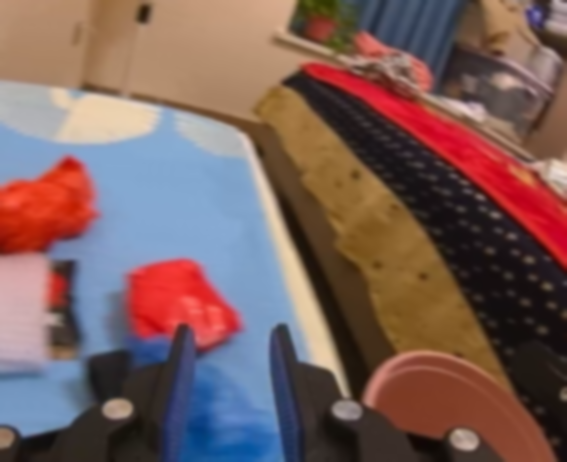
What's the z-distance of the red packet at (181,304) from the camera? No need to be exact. Around 233 mm
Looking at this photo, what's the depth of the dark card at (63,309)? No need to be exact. Around 215 mm
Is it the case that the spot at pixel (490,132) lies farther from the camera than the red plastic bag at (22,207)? Yes
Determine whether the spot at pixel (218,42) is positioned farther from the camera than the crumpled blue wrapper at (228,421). Yes
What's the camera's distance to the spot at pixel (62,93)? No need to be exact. Around 497 mm
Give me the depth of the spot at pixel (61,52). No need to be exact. Around 972 mm
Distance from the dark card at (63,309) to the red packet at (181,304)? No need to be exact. Around 77 mm
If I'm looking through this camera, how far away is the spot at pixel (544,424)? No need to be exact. Around 304 mm
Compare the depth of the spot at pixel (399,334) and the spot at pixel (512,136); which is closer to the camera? The spot at pixel (399,334)
